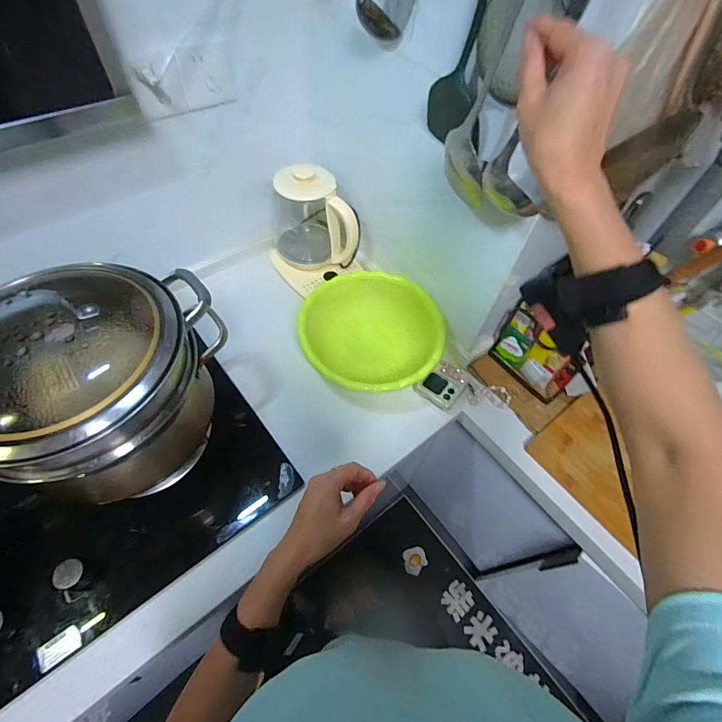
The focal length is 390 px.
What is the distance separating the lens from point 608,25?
355mm

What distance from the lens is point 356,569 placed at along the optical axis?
1303mm

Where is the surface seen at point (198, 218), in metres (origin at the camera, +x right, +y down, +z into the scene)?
(-0.334, -0.293, 0.793)

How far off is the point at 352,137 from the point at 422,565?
1264 mm

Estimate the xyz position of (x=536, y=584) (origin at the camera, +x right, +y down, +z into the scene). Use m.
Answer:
(0.534, 0.679, 1.172)

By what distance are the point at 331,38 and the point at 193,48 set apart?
24.2cm

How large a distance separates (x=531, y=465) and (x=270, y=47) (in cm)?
84.7

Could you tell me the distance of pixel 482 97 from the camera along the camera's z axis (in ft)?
1.454

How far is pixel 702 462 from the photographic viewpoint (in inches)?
9.55

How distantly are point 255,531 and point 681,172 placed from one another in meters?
0.925

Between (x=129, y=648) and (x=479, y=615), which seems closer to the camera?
(x=129, y=648)

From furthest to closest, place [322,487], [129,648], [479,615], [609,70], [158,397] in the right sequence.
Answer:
[479,615] > [129,648] > [158,397] > [322,487] > [609,70]

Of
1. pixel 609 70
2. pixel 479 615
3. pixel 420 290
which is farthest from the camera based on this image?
pixel 479 615

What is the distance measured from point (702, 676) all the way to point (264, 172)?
0.899 metres

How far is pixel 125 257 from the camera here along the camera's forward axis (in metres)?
0.774

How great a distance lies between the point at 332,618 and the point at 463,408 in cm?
91.7

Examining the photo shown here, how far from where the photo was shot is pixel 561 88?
0.842 feet

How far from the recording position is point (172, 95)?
60.1 centimetres

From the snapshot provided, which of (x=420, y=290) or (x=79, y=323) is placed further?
(x=420, y=290)

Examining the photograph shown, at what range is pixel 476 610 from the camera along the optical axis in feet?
4.055

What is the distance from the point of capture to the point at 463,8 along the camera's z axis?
0.483 meters

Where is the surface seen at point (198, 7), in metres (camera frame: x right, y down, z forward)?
(-0.232, -0.505, 0.552)

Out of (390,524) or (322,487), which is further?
(390,524)
